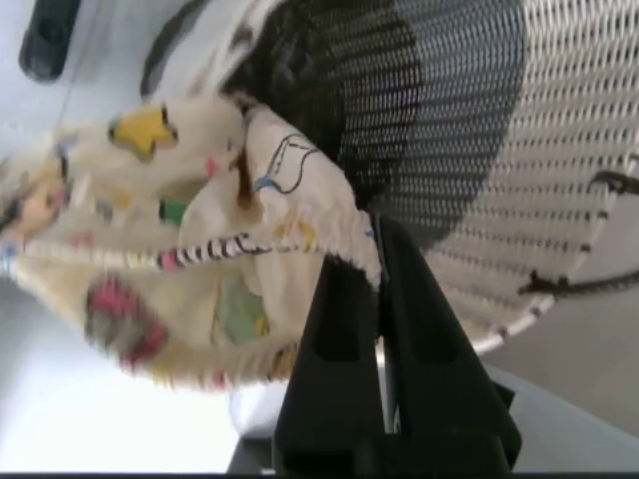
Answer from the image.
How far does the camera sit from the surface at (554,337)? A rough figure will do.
approximately 94 cm
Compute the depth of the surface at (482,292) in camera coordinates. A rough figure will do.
approximately 35 cm
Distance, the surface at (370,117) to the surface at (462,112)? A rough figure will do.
approximately 15 cm
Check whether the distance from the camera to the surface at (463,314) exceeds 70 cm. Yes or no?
no
